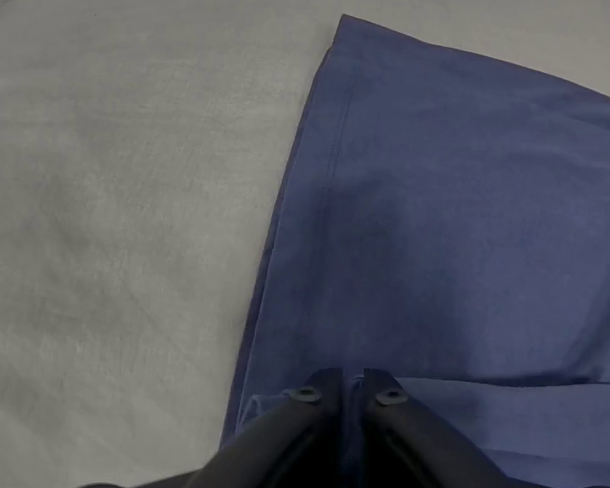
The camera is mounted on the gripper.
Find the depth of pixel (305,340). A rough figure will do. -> 13 centimeters
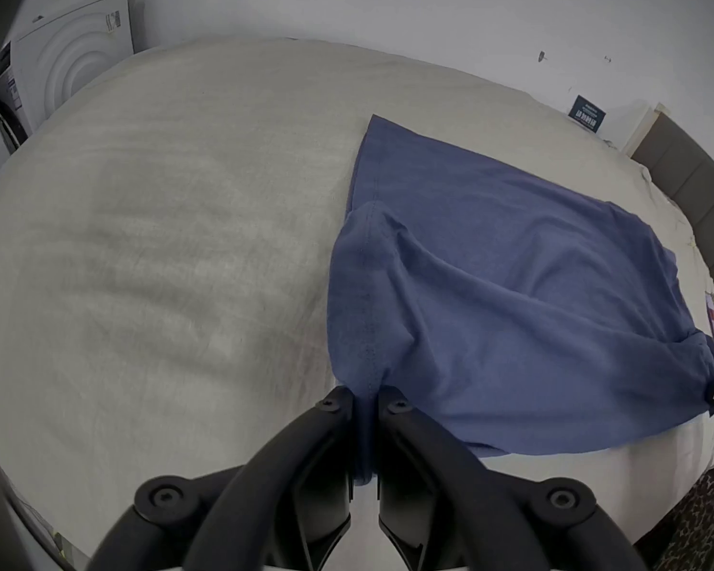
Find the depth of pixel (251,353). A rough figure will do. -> 16 centimeters
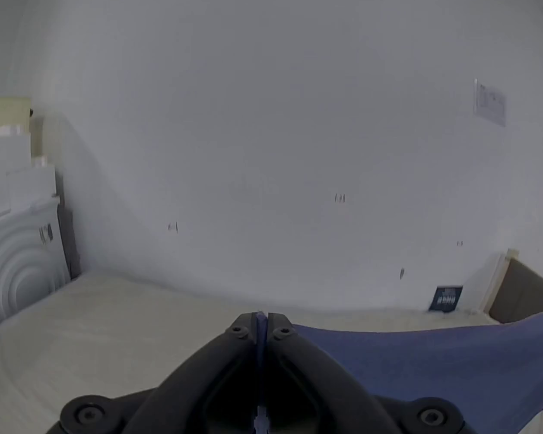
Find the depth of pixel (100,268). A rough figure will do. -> 106 centimeters
